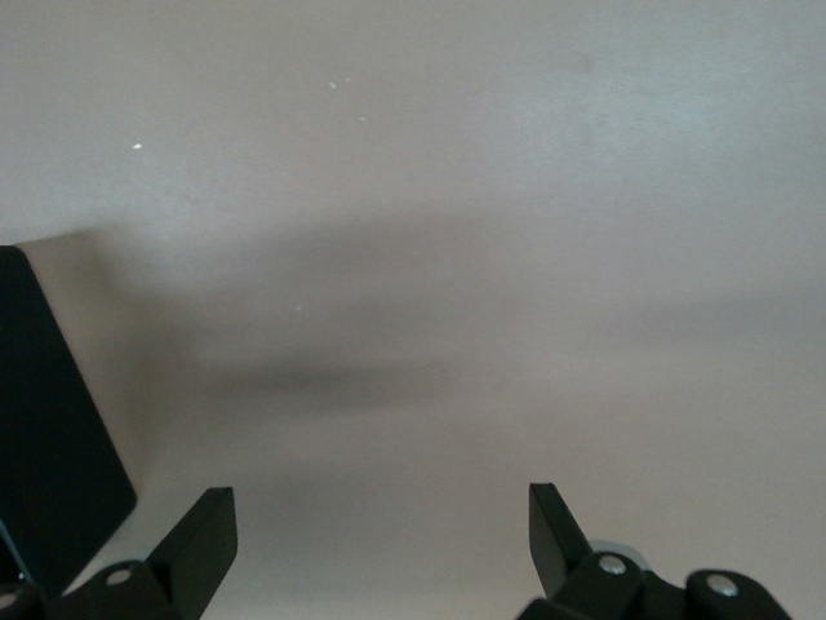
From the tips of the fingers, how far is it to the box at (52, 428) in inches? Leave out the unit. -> 11.3
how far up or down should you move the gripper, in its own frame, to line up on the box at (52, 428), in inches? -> 1.5 down
